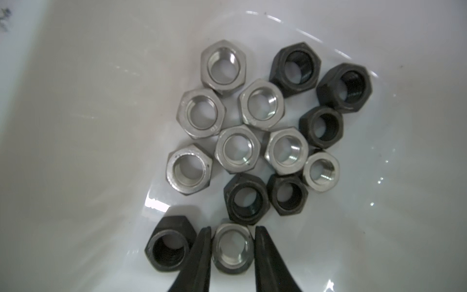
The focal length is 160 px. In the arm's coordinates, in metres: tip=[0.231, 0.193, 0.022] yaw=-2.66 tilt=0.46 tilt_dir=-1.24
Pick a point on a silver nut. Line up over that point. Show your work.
Silver nut: pixel (232, 250)
Spot straight below the gripper: (231, 232)
Offset right in the image ~ 0.000 m
Offset up in the image ~ -0.010 m
Image right, in the arm's axes = (cos(yaw), sin(yaw)) = (cos(-2.66), sin(-2.66)) = (-0.886, -0.463)
Image up, in the arm's axes = (-sin(yaw), cos(yaw)) = (0.463, -0.886)
Move = offset right * image right + offset up * image up = 0.000 * (-0.886, -0.463) + (-0.010) * (0.463, -0.886) = (-0.005, 0.009) m
Target = tip + move = (0.231, 0.193) + (-0.005, 0.009) = (0.226, 0.202) m
Length of the move = sqrt((-0.005)**2 + 0.009**2) = 0.010 m
Lined up to begin with (within 0.02 m)? 0.010 < 0.02, so yes
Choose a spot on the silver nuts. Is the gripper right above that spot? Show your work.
Silver nuts: pixel (201, 112)
Spot straight below the gripper: (231, 232)
Offset right in the image ~ -0.020 m
Offset up in the image ~ 0.068 m
Image right, in the arm's axes = (cos(yaw), sin(yaw)) = (cos(-2.66), sin(-2.66)) = (-0.886, -0.463)
Image up, in the arm's axes = (-sin(yaw), cos(yaw)) = (0.463, -0.886)
Move = offset right * image right + offset up * image up = -0.020 * (-0.886, -0.463) + 0.068 * (0.463, -0.886) = (0.049, -0.051) m
Target = tip + move = (0.231, 0.193) + (0.049, -0.051) = (0.280, 0.142) m
Length of the move = sqrt(0.049**2 + (-0.051)**2) = 0.071 m
Lined up (within 0.02 m)? 0.071 >= 0.02, so no
